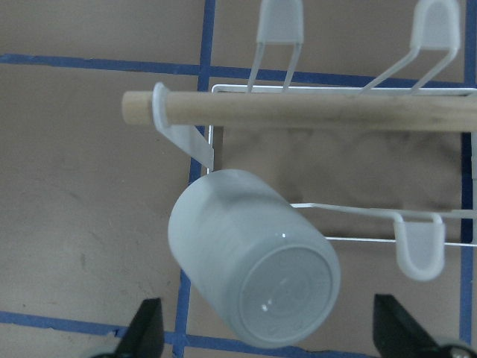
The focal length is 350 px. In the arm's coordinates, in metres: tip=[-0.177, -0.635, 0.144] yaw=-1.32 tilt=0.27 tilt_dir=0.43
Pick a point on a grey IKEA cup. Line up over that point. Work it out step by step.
Grey IKEA cup: at (253, 262)
Spot straight below the gripper: (265, 302)
Gap right in the picture: about -0.004 m
Gap up in the picture: about 0.019 m
Picture right, in the arm's axes = (cos(yaw), sin(yaw)) = (cos(-1.32), sin(-1.32)) = (0.248, -0.969)
Picture up, in the arm's axes = (-sin(yaw), cos(yaw)) = (0.969, 0.248)
Move = gap right * picture right + gap up * picture up = -0.004 * (0.248, -0.969) + 0.019 * (0.969, 0.248) = (0.017, 0.009) m
New position = tip + move = (-0.177, -0.635) + (0.017, 0.009) = (-0.160, -0.626) m
Length of the move = sqrt(0.017^2 + 0.009^2) = 0.019 m
Lined up before the move (within 0.02 m)? 0.019 < 0.02, so yes
